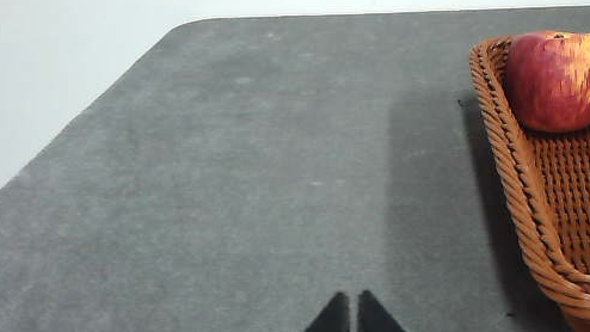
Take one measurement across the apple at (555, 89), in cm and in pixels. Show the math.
True size ~ 6.8 cm
Edge pixels: (555, 31), (555, 131)
Apparent size = 131 - 31 = 100 px
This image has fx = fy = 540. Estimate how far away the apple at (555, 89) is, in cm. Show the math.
Depth = focal length * true size / apparent size = 540 * 6.8 / 100 = 36.7 cm
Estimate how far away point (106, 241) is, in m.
0.334
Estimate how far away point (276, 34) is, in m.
0.669
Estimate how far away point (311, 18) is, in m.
0.713
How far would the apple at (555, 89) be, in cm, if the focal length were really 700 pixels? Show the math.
Depth = focal length * true size / apparent size = 700 * 6.8 / 100 = 47.6 cm
